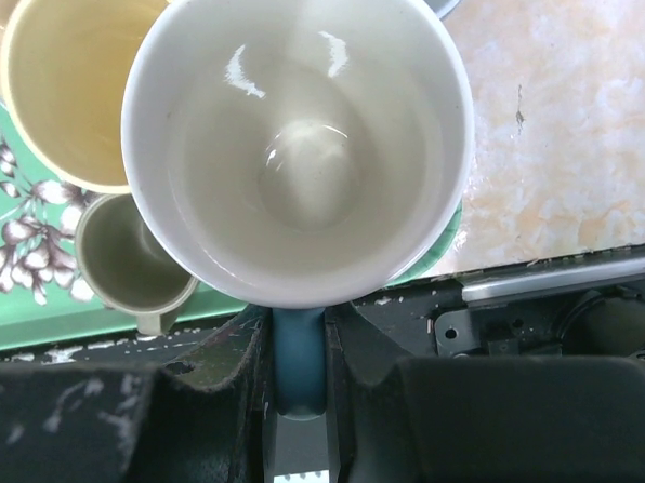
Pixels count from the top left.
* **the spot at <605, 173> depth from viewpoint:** 244 mm
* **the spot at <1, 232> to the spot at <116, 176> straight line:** 161 mm
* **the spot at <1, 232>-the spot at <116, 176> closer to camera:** the spot at <116, 176>
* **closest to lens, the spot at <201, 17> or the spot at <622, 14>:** the spot at <201, 17>
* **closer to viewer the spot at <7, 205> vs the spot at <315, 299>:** the spot at <315, 299>
